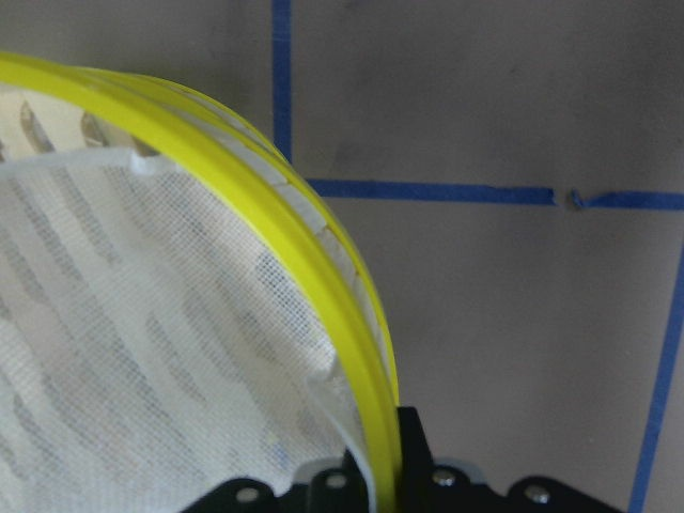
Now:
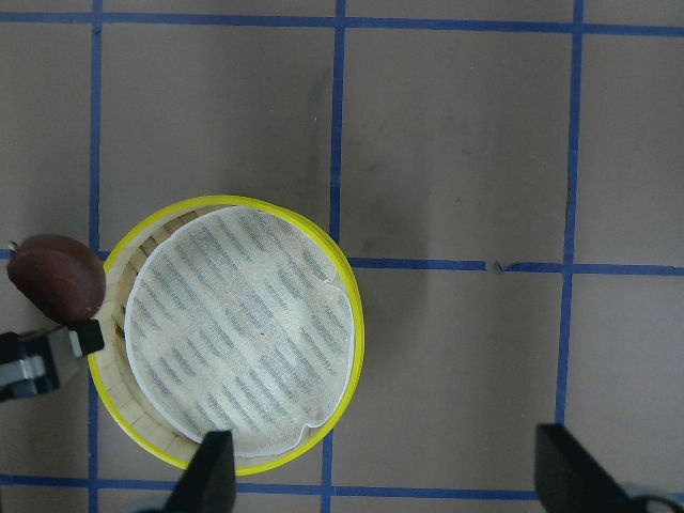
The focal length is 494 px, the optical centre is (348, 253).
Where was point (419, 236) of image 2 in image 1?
[438, 141]
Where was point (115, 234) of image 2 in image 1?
out of view
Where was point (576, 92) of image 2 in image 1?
out of view
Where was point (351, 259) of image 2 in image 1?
[314, 182]
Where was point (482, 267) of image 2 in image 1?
[548, 199]
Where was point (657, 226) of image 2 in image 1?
out of view
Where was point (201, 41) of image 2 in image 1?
out of view
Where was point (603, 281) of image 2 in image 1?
out of view
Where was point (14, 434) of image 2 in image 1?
out of view
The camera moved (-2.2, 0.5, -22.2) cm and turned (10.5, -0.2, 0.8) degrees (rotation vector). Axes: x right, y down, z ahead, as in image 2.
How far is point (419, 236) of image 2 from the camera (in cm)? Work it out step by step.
Same point in image 1: (438, 141)
Lens distortion: small
With the camera's turn undone = (438, 141) rotated by (-10.5, 0.2, -0.8) degrees = (437, 232)
Parallax in x = 437 - 419 = 18 px
Pixels from centre = 437 - 348 = 89 px
Depth = (focal length * move right - pixels from centre * move ahead) / parallax = (494 * (-2.2) - 89 * (-22.2)) / 18 = (-1086.8 - (-1975.8)) / 18 = 889 / 18 = 49.4 cm
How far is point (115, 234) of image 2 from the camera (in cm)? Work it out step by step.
Same point in image 1: out of view, so can't triangulate
Depth ~ 50.3 cm
